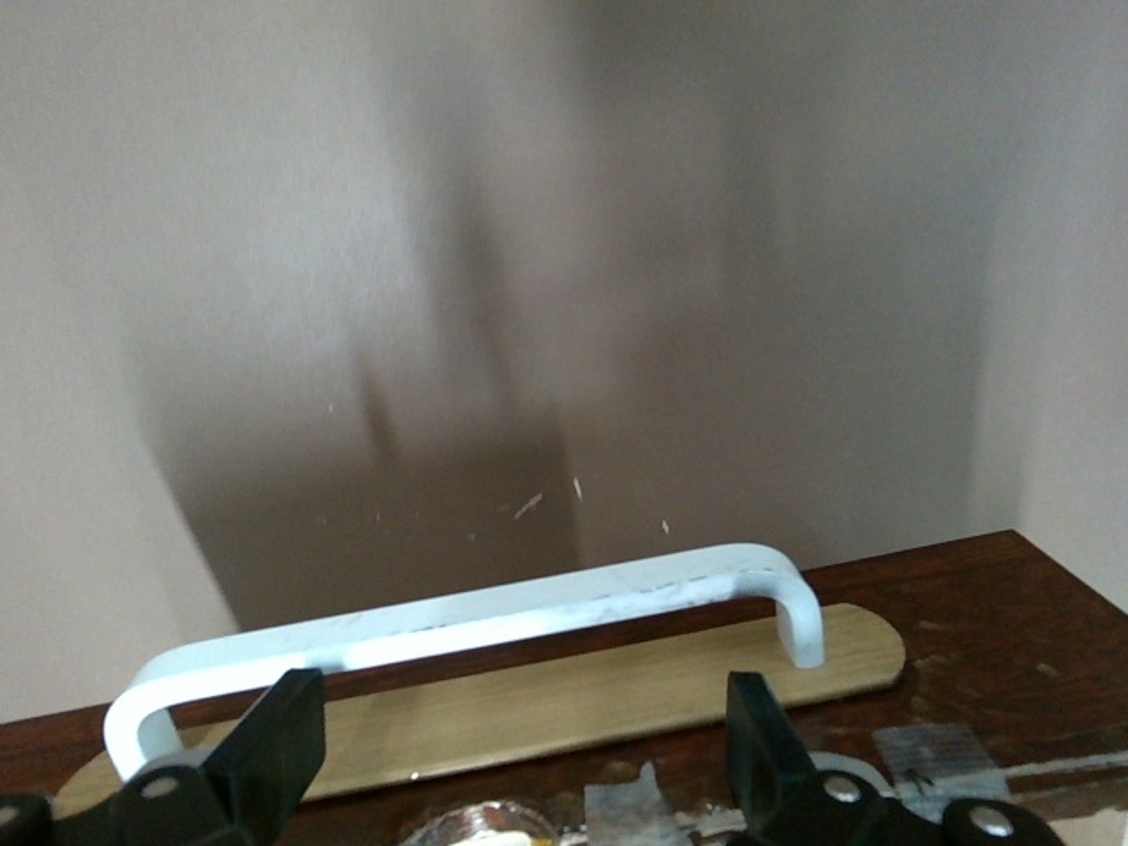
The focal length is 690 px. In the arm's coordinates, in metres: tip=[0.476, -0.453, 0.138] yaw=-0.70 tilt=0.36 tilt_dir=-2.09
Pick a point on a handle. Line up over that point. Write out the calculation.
Handle: at (478, 619)
Spot straight below the gripper: (520, 430)
Error right in the image ≈ -0.011 m
Error up in the image ≈ 0.014 m (measured parallel to the ground, though from here the point appears below the landing spot)
Image right, in the arm's axes = (cos(yaw), sin(yaw)) = (cos(-0.70), sin(-0.70)) = (0.765, -0.644)
Image up, in the arm's axes = (-sin(yaw), cos(yaw)) = (0.644, 0.765)
Move = error right · image right + error up · image up = -0.011 · (0.765, -0.644) + 0.014 · (0.644, 0.765) = (0.001, 0.018) m
Goal = tip + move = (0.476, -0.453) + (0.001, 0.018) = (0.477, -0.435) m
Distance to move = √(0.001² + 0.018²) = 0.018 m
Lined up before the move (within 0.02 m)? 0.018 < 0.02, so yes
